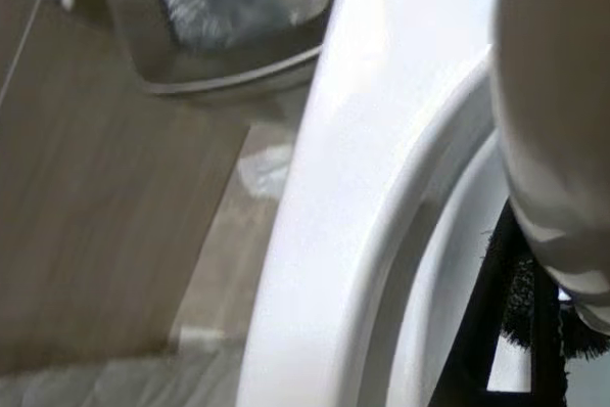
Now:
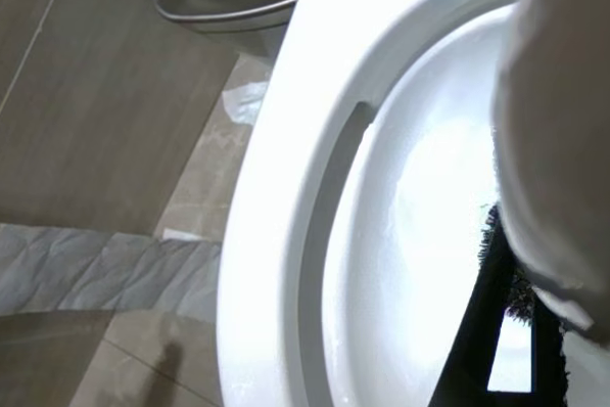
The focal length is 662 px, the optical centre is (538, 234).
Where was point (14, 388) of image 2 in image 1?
out of view
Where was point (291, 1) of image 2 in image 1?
[313, 54]
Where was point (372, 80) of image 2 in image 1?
[440, 172]
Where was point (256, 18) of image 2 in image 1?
[269, 81]
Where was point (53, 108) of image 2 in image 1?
[27, 210]
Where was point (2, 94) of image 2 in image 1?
out of view
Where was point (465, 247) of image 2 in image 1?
hidden
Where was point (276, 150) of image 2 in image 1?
[303, 298]
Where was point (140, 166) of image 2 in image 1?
[145, 259]
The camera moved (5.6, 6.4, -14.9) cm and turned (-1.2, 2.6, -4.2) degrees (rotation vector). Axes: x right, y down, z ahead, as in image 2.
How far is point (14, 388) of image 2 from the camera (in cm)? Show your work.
Same point in image 1: out of view, so can't triangulate
Estimated depth ≈ 78.0 cm
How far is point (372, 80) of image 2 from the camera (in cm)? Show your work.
Same point in image 1: (440, 172)
Lens distortion: small
Corrected for the turn = (440, 172) rotated by (1.2, -2.6, 4.2) degrees = (414, 149)
Shift in y = 149 - 80 = 69 px
Pixels from centre = 149 - 234 = -85 px
Depth = (focal length × move down - pixels from centre × move ahead) / shift = (662 × 6.4 - (-85) × (-14.9)) / 69 = (4236.8 - 1266.5) / 69 = 2970.3 / 69 = 43.0 cm
